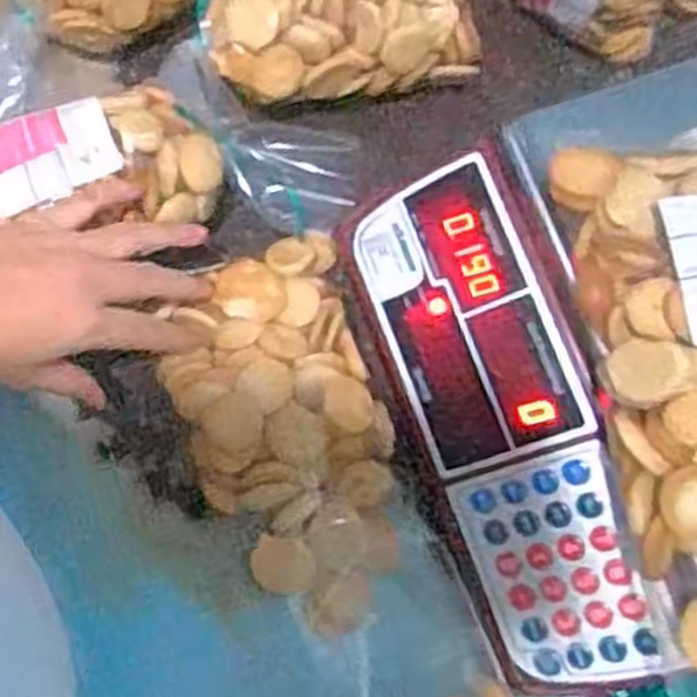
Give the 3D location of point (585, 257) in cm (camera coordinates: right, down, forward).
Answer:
(11.2, -4.5, 48.3)

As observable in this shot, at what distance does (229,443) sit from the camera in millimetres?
528

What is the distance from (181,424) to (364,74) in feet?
0.779

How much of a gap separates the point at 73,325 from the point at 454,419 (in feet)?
0.729

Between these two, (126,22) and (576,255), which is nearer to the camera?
(576,255)

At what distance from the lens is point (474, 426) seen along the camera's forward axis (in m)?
0.542

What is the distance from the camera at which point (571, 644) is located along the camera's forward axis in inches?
20.67

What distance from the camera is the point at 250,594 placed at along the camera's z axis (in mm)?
550

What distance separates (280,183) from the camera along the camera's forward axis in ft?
1.850

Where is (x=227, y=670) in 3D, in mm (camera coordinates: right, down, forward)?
(-72, 189, 551)

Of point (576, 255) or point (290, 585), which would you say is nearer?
point (576, 255)

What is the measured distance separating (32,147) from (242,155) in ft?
0.405

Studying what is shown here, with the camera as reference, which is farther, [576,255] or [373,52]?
[373,52]

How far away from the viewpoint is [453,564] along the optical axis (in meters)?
0.539

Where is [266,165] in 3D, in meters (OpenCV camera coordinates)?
(-0.050, -0.109, 0.558)

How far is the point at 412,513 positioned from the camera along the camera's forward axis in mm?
544

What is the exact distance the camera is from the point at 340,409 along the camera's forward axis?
1.741 ft

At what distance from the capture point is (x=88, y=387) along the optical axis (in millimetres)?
498

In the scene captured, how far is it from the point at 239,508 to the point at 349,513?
0.063m

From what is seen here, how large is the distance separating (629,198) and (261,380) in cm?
20.8

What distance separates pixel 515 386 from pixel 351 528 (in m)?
0.120
